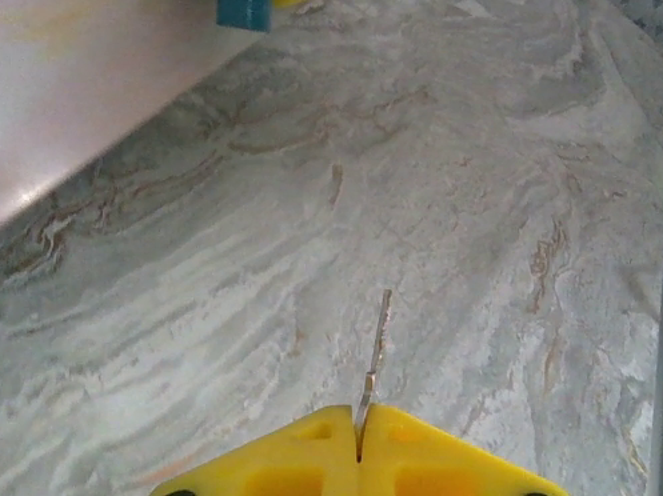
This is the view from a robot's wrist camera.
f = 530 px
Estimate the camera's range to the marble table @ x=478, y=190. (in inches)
roughly 11in
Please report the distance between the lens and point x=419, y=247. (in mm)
roughly 243mm
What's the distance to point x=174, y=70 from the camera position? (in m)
roughly 0.14m
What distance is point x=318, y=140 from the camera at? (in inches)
roughly 10in
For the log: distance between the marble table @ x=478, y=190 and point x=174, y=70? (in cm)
roughly 19cm
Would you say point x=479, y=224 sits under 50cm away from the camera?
yes
